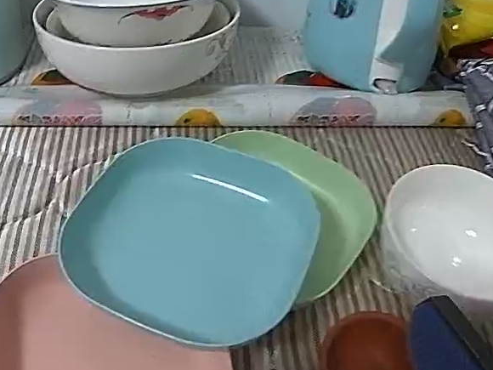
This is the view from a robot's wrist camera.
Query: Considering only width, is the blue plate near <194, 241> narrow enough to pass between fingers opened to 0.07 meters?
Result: No.
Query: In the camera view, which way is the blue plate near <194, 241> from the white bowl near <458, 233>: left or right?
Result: Left.
